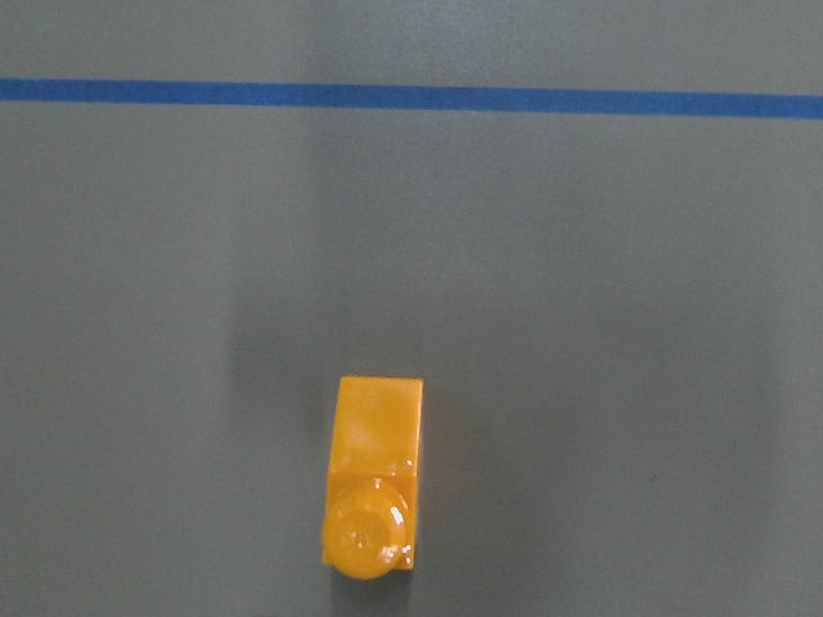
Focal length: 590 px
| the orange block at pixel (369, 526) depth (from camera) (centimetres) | 18.6 |
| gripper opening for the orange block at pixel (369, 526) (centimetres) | 3.0 |
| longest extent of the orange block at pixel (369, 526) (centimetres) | 7.0 |
